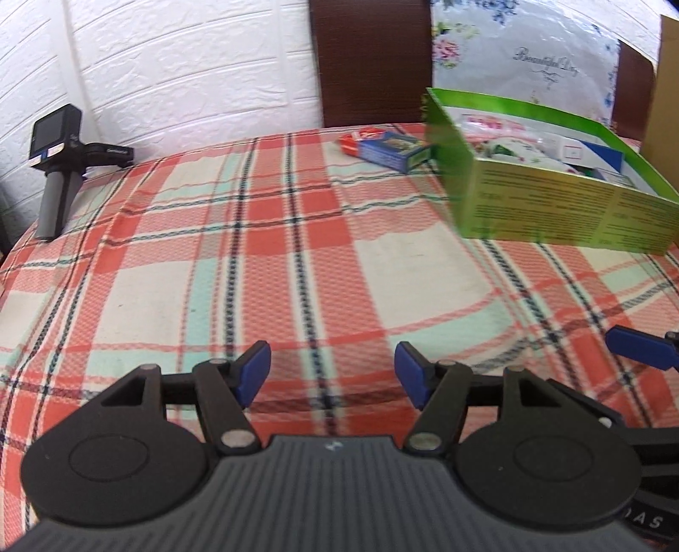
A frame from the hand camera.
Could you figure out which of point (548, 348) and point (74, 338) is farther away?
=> Point (74, 338).
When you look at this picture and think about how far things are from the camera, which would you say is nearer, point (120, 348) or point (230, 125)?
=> Point (120, 348).
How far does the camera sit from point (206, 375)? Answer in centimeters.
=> 8.9cm.
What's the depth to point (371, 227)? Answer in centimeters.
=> 24.6cm.
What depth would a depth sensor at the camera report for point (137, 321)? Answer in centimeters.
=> 19.2cm.
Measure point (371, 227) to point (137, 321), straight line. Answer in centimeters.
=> 19.0cm.
